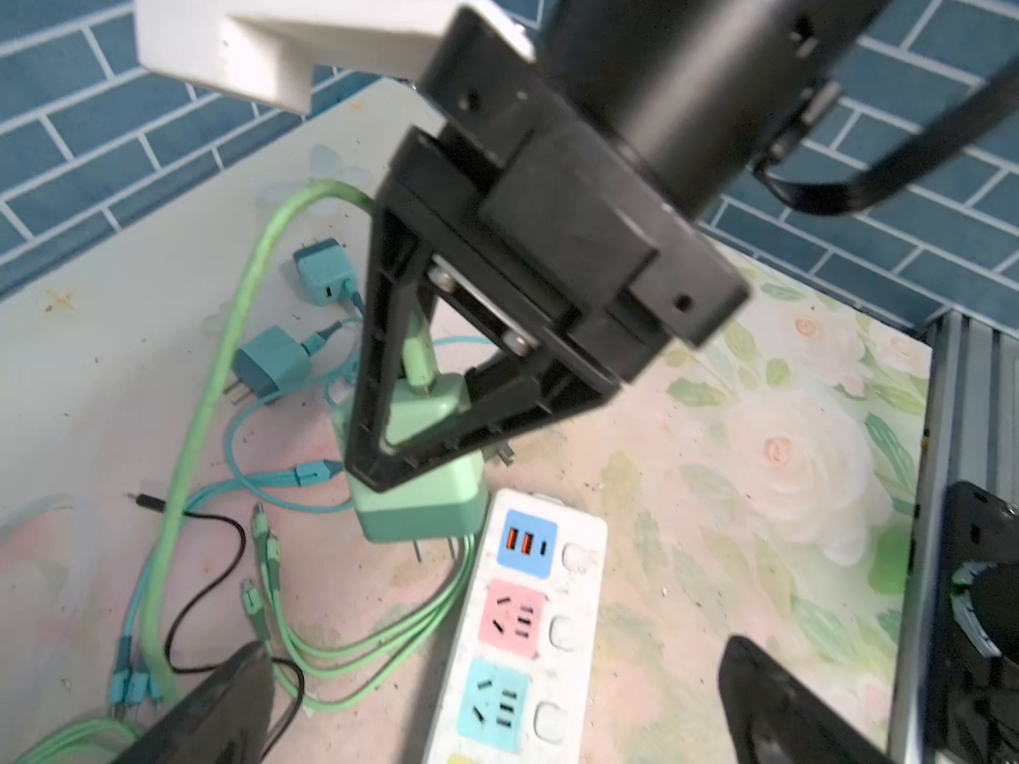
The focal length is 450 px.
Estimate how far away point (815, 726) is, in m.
0.07
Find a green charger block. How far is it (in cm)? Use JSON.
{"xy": [435, 506], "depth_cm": 15.2}
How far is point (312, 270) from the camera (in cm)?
39.2
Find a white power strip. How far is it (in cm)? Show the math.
Pixel: (512, 703)
Edge pixels: (460, 623), (591, 657)
Size in the image = √((591 − 460)² + (657 − 623)²) = 135 px
Physical size ≈ 7.8 cm
Depth = focal length × physical size / size in the image = 450 × 7.8 / 135 = 26.0 cm
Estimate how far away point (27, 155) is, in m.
0.37
